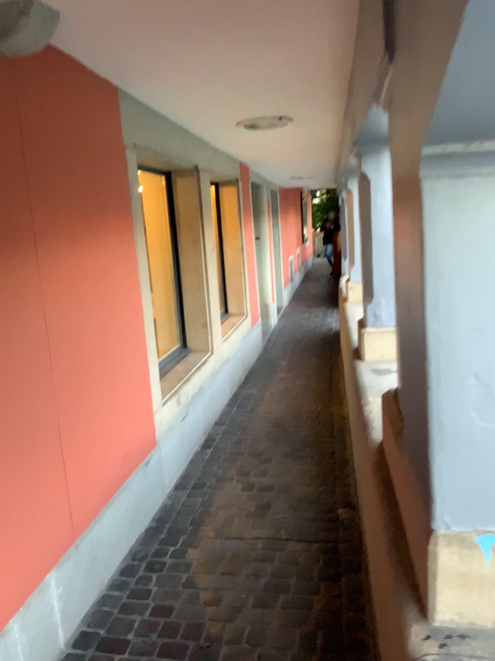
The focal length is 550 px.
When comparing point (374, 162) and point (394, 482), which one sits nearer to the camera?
point (394, 482)

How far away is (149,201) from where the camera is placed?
11.7 ft

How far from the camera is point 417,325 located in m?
1.03

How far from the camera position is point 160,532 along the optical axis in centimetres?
268

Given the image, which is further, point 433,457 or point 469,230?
point 433,457

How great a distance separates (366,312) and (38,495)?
1.88 metres

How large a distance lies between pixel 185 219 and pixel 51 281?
86.7 inches

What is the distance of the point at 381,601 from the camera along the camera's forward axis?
129cm

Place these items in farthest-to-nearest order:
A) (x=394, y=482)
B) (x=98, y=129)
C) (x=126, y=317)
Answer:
(x=126, y=317) → (x=98, y=129) → (x=394, y=482)

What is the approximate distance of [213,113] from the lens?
124 inches

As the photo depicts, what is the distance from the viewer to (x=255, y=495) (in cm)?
300

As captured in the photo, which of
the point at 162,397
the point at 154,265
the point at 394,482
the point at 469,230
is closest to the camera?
the point at 469,230

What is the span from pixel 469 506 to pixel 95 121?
2083 millimetres

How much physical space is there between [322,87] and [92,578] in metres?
2.42

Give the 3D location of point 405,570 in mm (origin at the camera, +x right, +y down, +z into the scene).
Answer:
(361, 564, 1247)

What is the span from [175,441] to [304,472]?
79 cm

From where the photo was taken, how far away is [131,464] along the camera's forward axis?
2.68 m

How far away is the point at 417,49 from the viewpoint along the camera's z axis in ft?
2.34

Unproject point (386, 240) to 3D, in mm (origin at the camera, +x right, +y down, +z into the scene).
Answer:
(686, -405, 2670)

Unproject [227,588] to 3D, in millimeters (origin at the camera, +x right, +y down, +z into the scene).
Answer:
(-80, 1084, 2234)

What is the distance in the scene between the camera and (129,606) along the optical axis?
217 centimetres

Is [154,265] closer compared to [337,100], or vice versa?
[337,100]

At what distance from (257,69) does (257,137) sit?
61.7 inches
